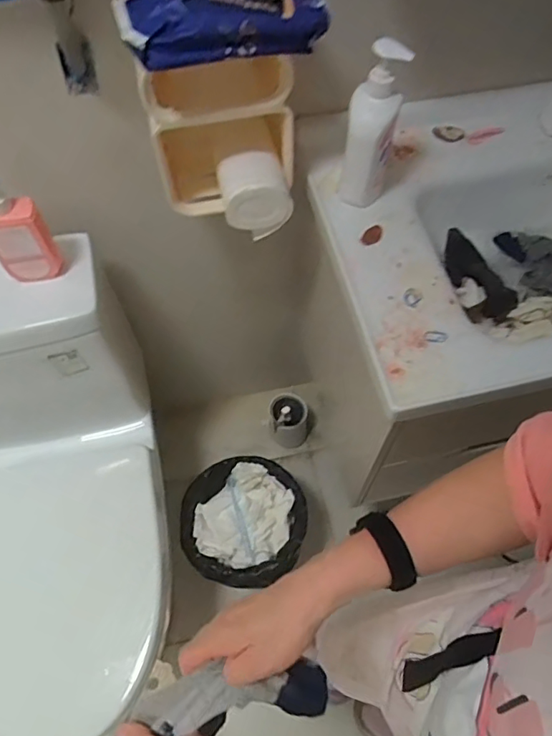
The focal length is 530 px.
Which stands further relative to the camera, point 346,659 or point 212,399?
point 212,399

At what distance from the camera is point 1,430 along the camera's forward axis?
3.340 feet

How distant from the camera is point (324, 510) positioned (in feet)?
4.725

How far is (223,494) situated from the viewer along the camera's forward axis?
116.5 centimetres

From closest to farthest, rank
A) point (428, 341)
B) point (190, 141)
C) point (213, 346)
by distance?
point (428, 341)
point (190, 141)
point (213, 346)

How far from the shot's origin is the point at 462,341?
0.674 m

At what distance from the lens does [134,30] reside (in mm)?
576

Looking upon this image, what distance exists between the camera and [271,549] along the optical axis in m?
1.132

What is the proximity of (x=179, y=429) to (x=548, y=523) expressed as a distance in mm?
1165

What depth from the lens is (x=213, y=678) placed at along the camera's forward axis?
41.9 cm

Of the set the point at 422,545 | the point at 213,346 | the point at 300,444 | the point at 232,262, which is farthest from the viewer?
the point at 300,444

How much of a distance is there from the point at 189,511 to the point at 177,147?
2.325 feet

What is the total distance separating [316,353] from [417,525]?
3.318ft

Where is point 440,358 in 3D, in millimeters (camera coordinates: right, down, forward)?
(203, -11, 658)

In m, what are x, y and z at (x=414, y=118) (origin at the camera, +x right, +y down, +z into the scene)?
(0.228, -0.407, 0.916)

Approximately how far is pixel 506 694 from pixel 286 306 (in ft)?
3.415

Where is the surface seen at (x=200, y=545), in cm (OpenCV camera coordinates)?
(-15.9, 37.7, 109.7)

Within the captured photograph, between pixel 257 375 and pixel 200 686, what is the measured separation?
3.478 ft

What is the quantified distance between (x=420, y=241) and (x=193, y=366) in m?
0.752

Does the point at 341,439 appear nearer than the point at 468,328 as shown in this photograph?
No

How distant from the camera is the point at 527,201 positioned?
3.062ft

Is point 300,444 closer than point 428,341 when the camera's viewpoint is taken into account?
No

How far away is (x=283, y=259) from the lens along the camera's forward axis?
1156mm
